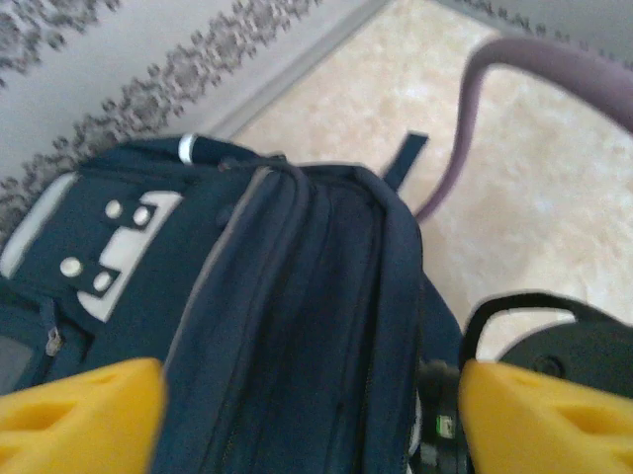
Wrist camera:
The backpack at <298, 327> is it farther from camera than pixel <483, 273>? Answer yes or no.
No
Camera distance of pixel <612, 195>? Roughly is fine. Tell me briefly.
391 mm or so.
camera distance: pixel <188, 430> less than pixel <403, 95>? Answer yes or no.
Yes
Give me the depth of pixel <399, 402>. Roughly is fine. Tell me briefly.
Estimated at 152 mm.
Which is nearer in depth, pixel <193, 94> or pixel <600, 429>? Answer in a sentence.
Pretty sure it's pixel <600, 429>.
